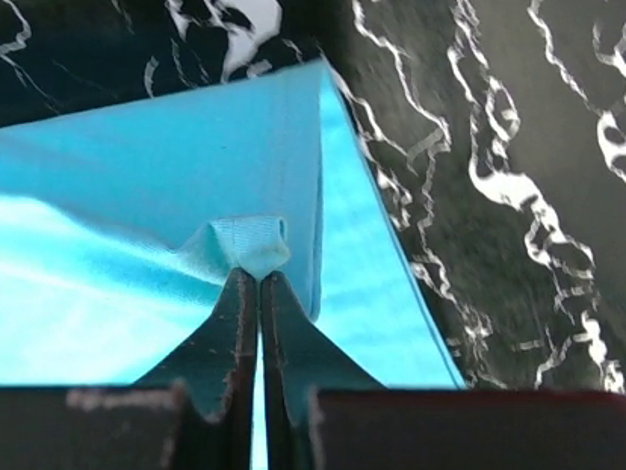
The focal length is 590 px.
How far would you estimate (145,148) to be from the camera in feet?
0.794

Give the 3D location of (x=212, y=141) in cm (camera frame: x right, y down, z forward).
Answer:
(-4.1, -3.9, 23.9)

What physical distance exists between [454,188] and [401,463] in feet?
0.805

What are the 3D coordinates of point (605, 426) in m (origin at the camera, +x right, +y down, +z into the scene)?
(0.016, 0.011, 0.034)

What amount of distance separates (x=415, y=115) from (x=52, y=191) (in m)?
0.158

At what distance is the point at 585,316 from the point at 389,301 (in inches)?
4.01

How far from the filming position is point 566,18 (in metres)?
0.233

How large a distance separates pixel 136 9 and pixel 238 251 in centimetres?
12.4

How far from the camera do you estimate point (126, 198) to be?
24.6 cm

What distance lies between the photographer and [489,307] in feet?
0.997

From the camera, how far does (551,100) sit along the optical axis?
25.0 cm

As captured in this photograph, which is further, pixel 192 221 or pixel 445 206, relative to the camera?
pixel 445 206

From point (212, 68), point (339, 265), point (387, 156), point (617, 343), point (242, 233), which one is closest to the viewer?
point (242, 233)

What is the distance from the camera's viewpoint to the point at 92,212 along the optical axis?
0.248 metres

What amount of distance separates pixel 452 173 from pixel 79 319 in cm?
19.4

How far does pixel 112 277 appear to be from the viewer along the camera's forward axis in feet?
0.895

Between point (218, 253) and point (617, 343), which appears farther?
point (617, 343)

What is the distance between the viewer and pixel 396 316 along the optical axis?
30.1cm

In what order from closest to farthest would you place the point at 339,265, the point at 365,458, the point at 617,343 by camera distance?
the point at 365,458 < the point at 339,265 < the point at 617,343

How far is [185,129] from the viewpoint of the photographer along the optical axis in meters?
0.240

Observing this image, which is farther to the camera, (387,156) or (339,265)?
(339,265)

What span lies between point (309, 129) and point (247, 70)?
35 mm

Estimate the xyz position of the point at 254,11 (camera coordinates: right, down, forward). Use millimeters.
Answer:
(-22, -86, 223)
